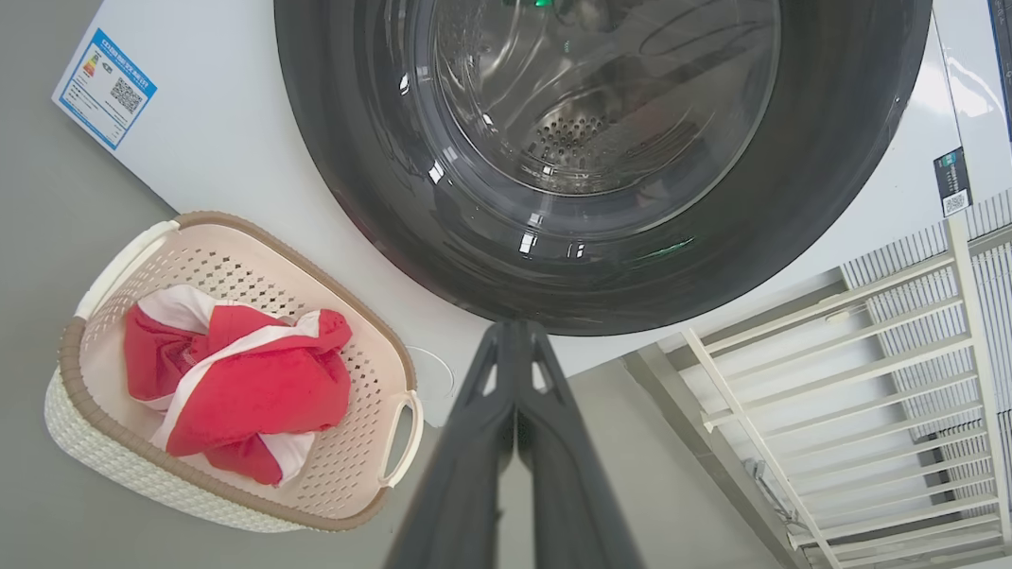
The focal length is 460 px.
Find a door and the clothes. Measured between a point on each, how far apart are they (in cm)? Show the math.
Door: pixel (854, 118), depth ≈ 33.8 cm
Clothes: pixel (257, 391), depth ≈ 37.6 cm
Difference across the image ≈ 51.6 cm
Depth difference = 37.6 − 33.8 = 3.8 cm
Distance = √(difference across the image² + depth difference²) = √(51.6² + 3.8²) = 51.7 cm
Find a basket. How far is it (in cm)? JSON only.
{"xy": [88, 439], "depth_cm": 28.5}
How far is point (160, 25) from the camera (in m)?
0.403
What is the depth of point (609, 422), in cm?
129.8
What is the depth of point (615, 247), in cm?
44.5
